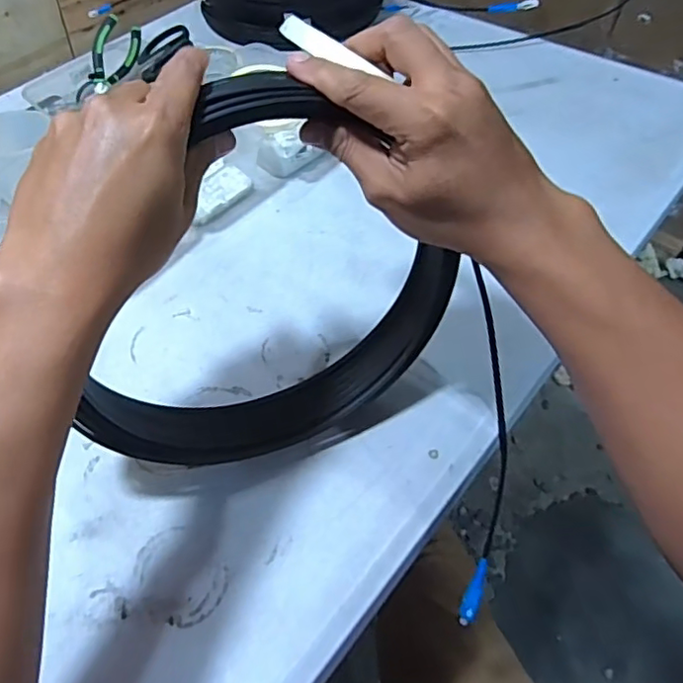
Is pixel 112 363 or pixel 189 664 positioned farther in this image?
pixel 112 363

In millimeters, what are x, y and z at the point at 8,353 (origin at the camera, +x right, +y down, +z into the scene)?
(-135, 5, 222)

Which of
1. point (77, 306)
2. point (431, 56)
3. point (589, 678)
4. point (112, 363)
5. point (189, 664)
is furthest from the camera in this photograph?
point (589, 678)

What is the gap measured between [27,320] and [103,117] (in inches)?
3.85

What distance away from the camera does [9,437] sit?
0.218 m

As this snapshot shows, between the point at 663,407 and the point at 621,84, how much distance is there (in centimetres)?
59.2

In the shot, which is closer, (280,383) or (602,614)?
(280,383)

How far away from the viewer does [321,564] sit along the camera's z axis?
1.378 ft

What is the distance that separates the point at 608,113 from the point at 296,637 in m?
0.642

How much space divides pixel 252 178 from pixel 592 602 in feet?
2.981

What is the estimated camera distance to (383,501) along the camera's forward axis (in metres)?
0.446

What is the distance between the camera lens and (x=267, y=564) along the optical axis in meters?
0.418

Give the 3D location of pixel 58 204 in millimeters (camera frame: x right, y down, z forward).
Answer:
(-125, -61, 238)

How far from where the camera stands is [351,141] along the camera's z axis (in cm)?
31.6

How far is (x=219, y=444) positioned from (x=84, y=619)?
0.139 m

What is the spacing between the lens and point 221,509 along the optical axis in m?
0.437

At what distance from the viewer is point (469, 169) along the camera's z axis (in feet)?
0.964

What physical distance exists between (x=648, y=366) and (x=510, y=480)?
37.85 inches

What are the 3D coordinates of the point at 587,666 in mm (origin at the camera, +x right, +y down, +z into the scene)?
(365, 494, 1078)

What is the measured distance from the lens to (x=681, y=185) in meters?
0.664

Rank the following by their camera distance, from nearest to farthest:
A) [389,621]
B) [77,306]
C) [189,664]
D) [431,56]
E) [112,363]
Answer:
[77,306] → [431,56] → [189,664] → [112,363] → [389,621]

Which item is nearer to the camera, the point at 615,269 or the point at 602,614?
the point at 615,269

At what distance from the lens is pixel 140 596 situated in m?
0.400
